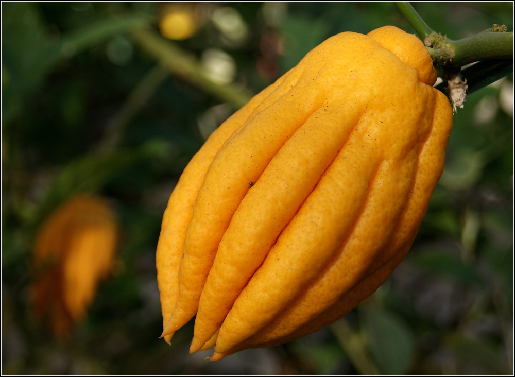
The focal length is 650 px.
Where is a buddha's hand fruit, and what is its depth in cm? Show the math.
Position in the image: (306, 196)
Endpoints: (169, 338), (424, 47)
Size in pixels = √((424 − 169)² + (338 − 47)²) = 387 px
Real size ≈ 17.6 cm
Distance from the camera = focal length × real size ÷ size in pixels = 650 × 17.6 ÷ 387 = 29.6 cm
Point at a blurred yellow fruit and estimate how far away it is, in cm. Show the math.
Position in the image: (72, 259)
Endpoints: (52, 330), (92, 195)
Size in pixels = √((92 − 52)² + (330 − 195)²) = 141 px
Real size ≈ 12.3 cm
Distance from the camera = focal length × real size ÷ size in pixels = 650 × 12.3 ÷ 141 = 56.7 cm
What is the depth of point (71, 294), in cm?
54.7
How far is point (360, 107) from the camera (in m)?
0.296
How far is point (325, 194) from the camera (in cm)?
28.5
